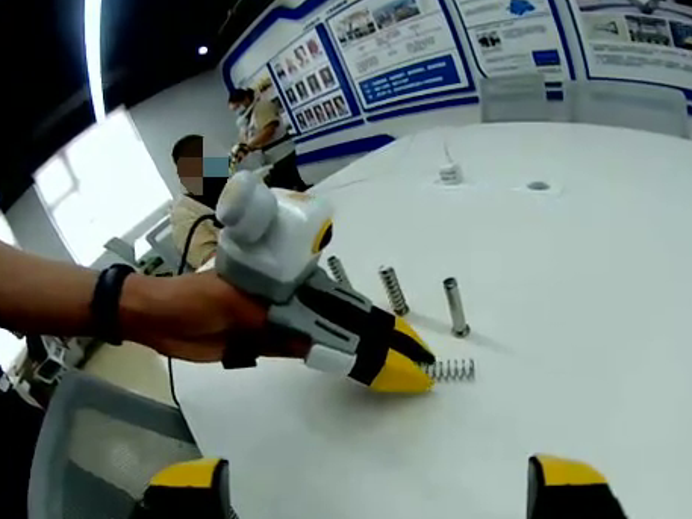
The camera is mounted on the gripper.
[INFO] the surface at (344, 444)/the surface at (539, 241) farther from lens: surface at (539, 241)
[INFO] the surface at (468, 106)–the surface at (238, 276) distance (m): 2.415
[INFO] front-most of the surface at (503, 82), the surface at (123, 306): surface at (123, 306)
